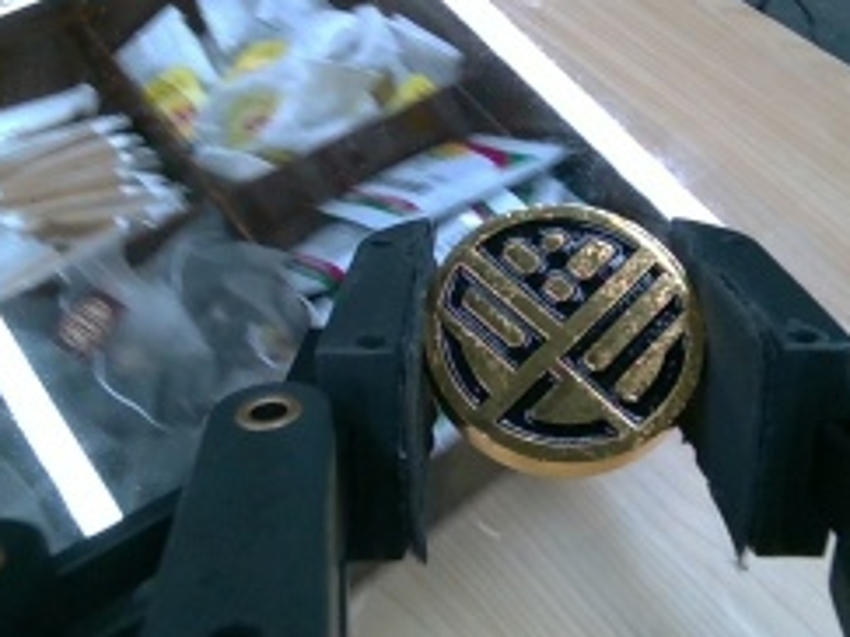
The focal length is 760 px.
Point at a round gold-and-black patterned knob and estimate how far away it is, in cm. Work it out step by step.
Location: (564, 327)
Edges: (564, 208), (564, 474)
Span in the image = 474 − 208 = 266 px
Actual span ≈ 3.3 cm
Distance = focal length × actual span / span in the image = 760 × 3.3 / 266 = 9.4 cm
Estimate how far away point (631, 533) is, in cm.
25.2
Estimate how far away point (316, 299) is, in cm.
24.7
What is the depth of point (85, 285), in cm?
23.7
